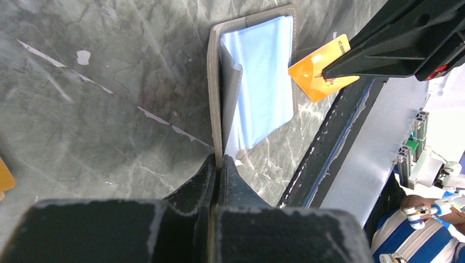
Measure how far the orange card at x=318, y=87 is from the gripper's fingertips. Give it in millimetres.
approx. 143 millimetres
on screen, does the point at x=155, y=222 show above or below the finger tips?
below
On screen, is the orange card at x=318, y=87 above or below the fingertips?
above
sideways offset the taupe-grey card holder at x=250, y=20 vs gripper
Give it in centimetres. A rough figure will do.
right by 2 centimetres
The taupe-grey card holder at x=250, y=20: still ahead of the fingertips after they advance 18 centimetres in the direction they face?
no
